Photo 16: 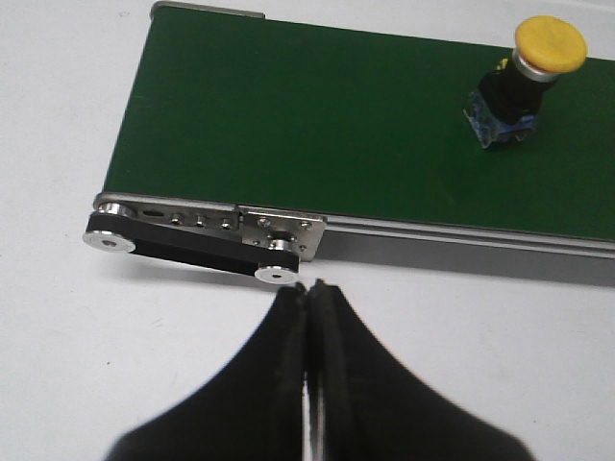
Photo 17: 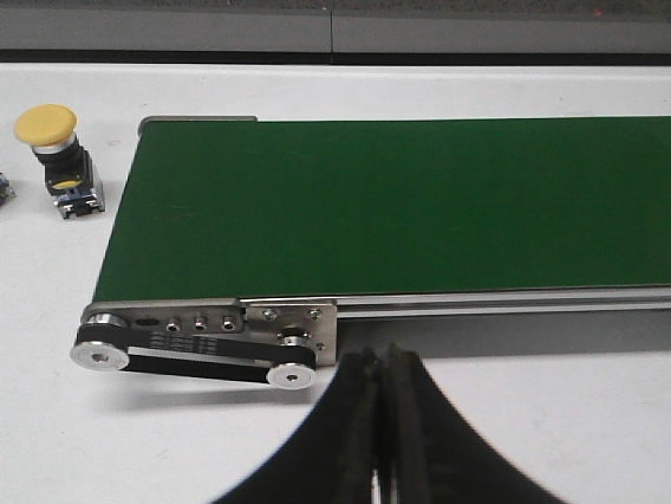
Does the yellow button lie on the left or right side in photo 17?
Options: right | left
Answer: left
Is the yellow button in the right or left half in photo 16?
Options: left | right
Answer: right
